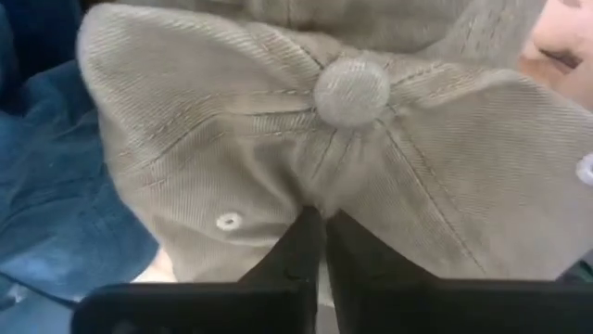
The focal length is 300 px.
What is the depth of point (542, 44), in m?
0.116
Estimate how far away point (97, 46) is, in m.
0.074
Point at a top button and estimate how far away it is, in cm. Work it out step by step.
Pixel: (350, 93)
Endpoints: (313, 93), (389, 93)
Apparent size = 389 − 313 = 76 px
Real size ≈ 2.2 cm
Distance from the camera = focal length × real size / apparent size = 300 × 2.2 / 76 = 8.7 cm
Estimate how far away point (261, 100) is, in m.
0.090
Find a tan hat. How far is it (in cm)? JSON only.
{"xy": [266, 120], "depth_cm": 9.3}
